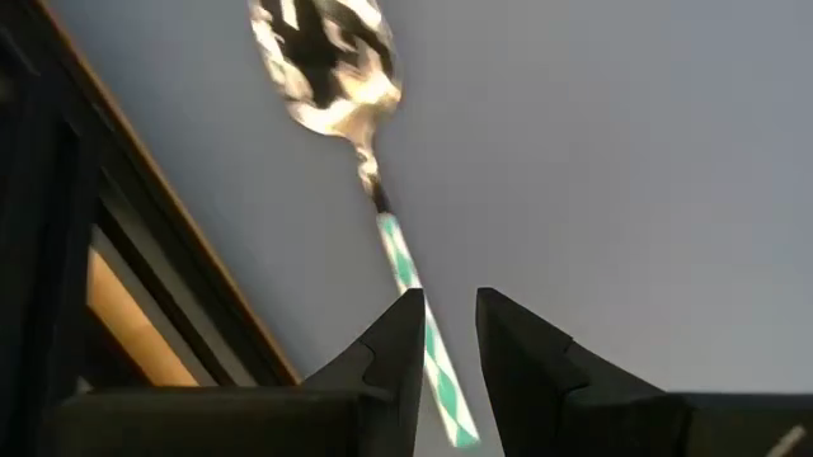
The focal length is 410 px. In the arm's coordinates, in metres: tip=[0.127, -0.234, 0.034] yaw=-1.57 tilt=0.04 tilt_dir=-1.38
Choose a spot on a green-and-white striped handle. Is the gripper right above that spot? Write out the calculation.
Green-and-white striped handle: at (404, 269)
Spot straight below the gripper: (435, 253)
Offset right in the image ≈ -0.010 m
Offset up in the image ≈ -0.006 m
Image right, in the arm's axes = (cos(yaw), sin(yaw)) = (cos(-1.57), sin(-1.57)) = (0.001, -1.000)
Image up, in the arm's axes = (-sin(yaw), cos(yaw)) = (1.000, 0.001)
Move = offset right · image right + offset up · image up = -0.010 · (0.001, -1.000) + (-0.006) · (1.000, 0.001) = (-0.006, 0.010) m
New position = tip + move = (0.127, -0.234) + (-0.006, 0.010) = (0.121, -0.224) m
Length of the move = √((-0.006)² + 0.010²) = 0.012 m
Lined up (within 0.02 m)? 0.012 < 0.02, so yes
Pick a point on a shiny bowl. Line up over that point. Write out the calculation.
Shiny bowl: at (327, 64)
Spot straight below the gripper: (435, 253)
Offset right in the image ≈ -0.032 m
Offset up in the image ≈ 0.061 m
Image right, in the arm's axes = (cos(yaw), sin(yaw)) = (cos(-1.57), sin(-1.57)) = (0.001, -1.000)
Image up, in the arm's axes = (-sin(yaw), cos(yaw)) = (1.000, 0.001)
Move = offset right · image right + offset up · image up = -0.032 · (0.001, -1.000) + 0.061 · (1.000, 0.001) = (0.061, 0.032) m
New position = tip + move = (0.127, -0.234) + (0.061, 0.032) = (0.188, -0.202) m
Length of the move = √(0.061² + 0.032²) = 0.069 m
Lined up before moving (within 0.02 m)? 0.069 ≥ 0.02, so no
